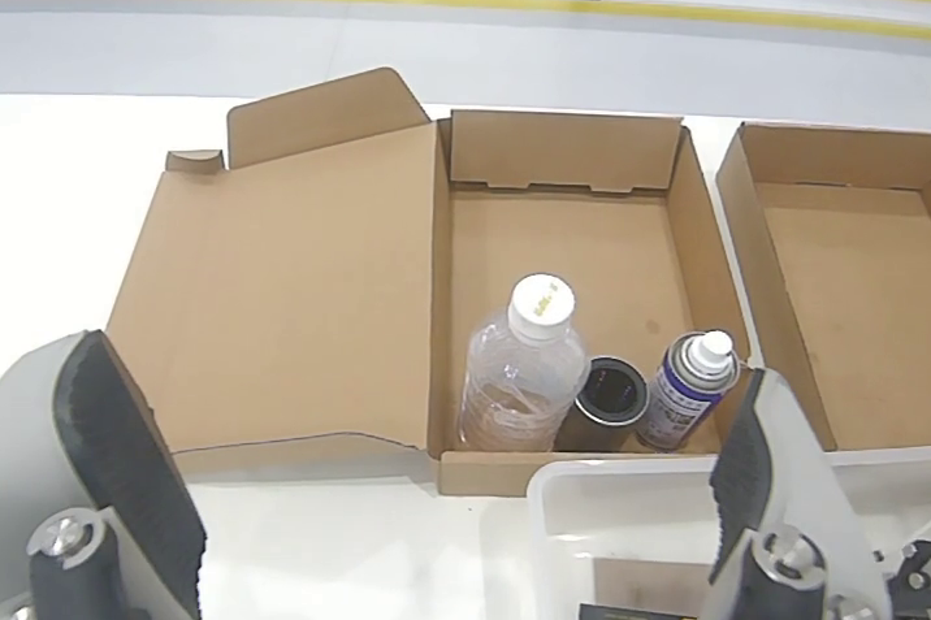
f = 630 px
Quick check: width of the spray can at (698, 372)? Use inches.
about 1.6 inches
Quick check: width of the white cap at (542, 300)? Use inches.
about 1.2 inches
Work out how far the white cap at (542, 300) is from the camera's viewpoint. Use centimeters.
about 29.8 centimeters
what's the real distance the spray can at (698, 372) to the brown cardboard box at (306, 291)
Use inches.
about 11.1 inches
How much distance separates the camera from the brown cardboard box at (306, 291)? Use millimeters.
about 476 millimeters
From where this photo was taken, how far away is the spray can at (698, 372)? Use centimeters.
about 37.0 centimeters
